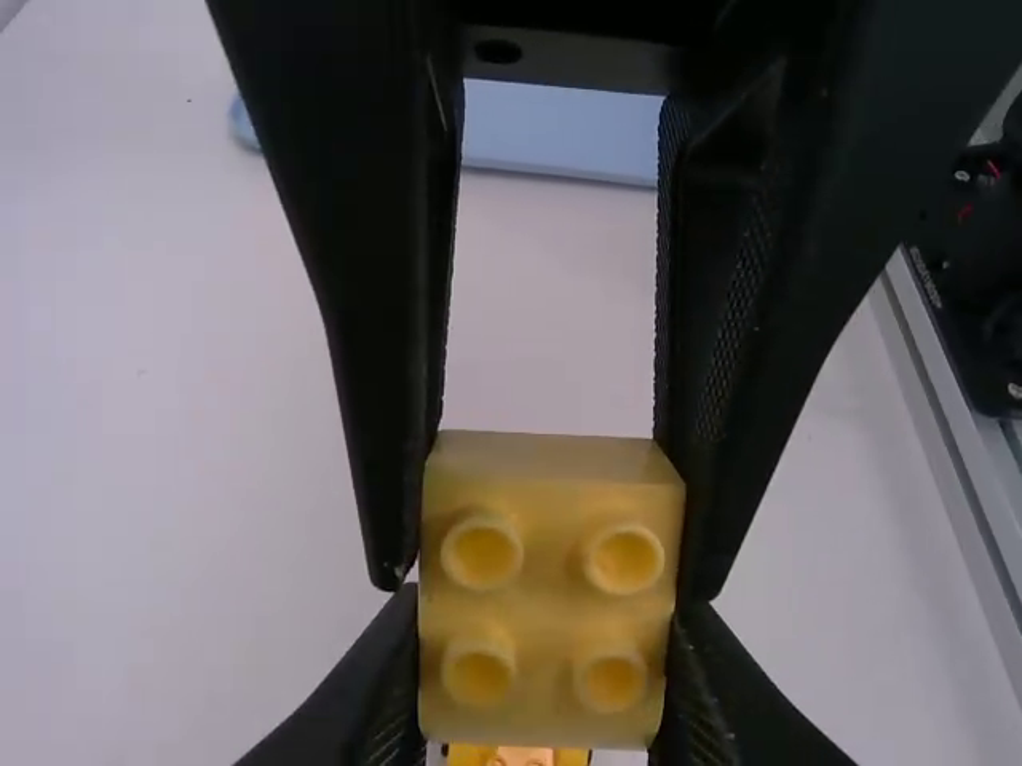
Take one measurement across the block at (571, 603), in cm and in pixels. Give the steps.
Physical span ≈ 3.2 cm
Endpoints: (419, 596), (672, 608)
Span in pixels = √((672 - 419)² + (608 - 596)²) = 253 px
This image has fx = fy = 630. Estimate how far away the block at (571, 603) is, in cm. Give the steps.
Depth = focal length · physical span / span in pixels = 630 · 3.2 / 253 = 8.0 cm
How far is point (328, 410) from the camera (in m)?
0.348
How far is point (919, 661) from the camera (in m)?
0.311
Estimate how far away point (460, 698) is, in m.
0.078
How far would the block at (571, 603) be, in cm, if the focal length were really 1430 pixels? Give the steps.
Depth = focal length · physical span / span in pixels = 1430 · 3.2 / 253 = 18.1 cm
